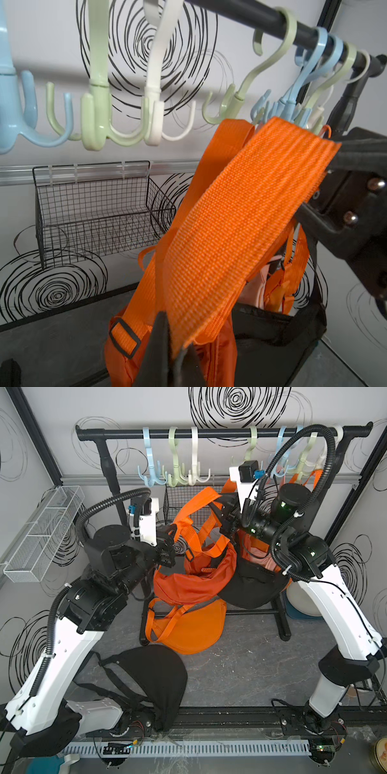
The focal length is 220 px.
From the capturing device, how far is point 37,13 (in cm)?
34.1

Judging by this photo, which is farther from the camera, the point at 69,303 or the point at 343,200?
the point at 69,303

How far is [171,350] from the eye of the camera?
0.237 ft

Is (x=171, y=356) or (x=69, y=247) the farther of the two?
(x=69, y=247)

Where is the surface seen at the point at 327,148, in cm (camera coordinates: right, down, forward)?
(6.9, -2.2, 12.2)

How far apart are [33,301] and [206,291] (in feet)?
2.404

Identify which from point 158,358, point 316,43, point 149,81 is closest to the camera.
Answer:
point 158,358

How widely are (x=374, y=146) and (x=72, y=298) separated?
0.789 metres

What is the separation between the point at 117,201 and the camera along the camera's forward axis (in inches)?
23.11

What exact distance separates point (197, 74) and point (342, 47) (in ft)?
1.093

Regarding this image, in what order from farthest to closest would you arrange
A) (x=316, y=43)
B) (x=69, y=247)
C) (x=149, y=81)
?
(x=69, y=247) → (x=316, y=43) → (x=149, y=81)

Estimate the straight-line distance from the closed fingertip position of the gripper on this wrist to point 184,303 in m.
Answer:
0.019

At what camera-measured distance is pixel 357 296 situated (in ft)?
2.283

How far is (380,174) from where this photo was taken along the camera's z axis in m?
0.122

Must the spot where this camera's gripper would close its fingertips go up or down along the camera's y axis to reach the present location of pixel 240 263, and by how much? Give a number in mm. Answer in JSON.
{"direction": "up", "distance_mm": 25}

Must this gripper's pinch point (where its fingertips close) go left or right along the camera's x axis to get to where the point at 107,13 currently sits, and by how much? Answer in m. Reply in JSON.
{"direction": "left", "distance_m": 0.047}

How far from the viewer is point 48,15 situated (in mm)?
349

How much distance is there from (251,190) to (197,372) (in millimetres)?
72

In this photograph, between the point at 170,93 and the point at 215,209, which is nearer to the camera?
the point at 215,209

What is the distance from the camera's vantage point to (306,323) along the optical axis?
37.3 cm

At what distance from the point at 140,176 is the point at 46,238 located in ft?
0.960

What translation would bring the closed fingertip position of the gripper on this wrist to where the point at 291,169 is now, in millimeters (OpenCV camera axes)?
(58, -62, 19)

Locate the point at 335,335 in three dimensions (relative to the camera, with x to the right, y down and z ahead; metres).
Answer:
(0.456, 0.434, 0.751)

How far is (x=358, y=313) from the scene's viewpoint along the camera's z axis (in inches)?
27.43

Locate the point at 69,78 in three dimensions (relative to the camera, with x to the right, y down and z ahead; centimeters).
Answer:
(-24.8, -21.3, 40.6)

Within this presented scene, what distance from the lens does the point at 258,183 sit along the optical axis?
109 mm

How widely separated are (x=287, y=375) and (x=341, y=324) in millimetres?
431
